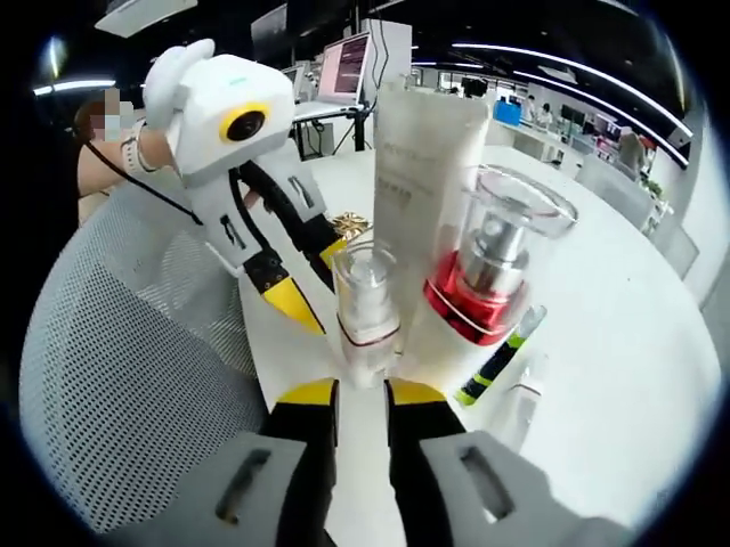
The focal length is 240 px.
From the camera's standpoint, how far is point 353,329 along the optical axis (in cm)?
11.0

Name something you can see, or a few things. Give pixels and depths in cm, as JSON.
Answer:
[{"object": "green-and-black pen-like stick", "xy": [494, 367], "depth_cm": 17.5}]

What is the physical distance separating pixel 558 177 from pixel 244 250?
993mm

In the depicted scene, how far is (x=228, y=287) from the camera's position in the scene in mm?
260

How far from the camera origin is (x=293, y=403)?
78 mm

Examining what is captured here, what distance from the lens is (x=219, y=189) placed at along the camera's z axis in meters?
0.126

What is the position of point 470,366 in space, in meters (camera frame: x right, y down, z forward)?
(0.045, 0.039, 0.088)

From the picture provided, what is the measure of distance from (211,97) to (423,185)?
0.100 meters

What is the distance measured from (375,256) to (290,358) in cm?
13.9

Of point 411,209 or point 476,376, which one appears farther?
point 476,376

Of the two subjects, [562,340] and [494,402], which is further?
[562,340]

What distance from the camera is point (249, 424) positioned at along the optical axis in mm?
160

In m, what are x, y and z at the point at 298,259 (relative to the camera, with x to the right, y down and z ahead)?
(-0.078, -0.017, 0.285)

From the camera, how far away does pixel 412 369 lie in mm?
118

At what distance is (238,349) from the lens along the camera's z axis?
0.209 meters

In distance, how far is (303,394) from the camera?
0.086 meters

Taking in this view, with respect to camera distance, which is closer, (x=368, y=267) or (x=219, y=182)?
(x=368, y=267)

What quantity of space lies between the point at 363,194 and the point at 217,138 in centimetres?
33.6
